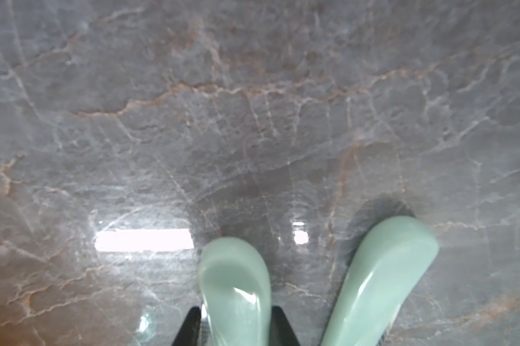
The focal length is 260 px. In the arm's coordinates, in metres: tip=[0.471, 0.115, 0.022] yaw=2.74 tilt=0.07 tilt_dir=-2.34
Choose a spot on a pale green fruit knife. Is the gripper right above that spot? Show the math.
Pale green fruit knife: at (398, 247)
Going straight down, the gripper lands at: (233, 322)
Gap right in the picture ≈ 0.053 m
Gap up in the picture ≈ 0.030 m
Picture right, in the arm's axes = (cos(yaw), sin(yaw)) = (cos(2.74), sin(2.74)) = (-0.920, 0.391)
Picture up, in the arm's axes = (-sin(yaw), cos(yaw)) = (-0.391, -0.920)
Move = gap right × picture right + gap up × picture up = 0.053 × (-0.920, 0.391) + 0.030 × (-0.391, -0.920) = (-0.060, -0.007) m
New position = tip + move = (0.471, 0.115) + (-0.060, -0.007) = (0.411, 0.108) m
Length of the move = √((-0.060)² + (-0.007)²) = 0.060 m
Lined up (within 0.02 m)? 0.060 ≥ 0.02, so no
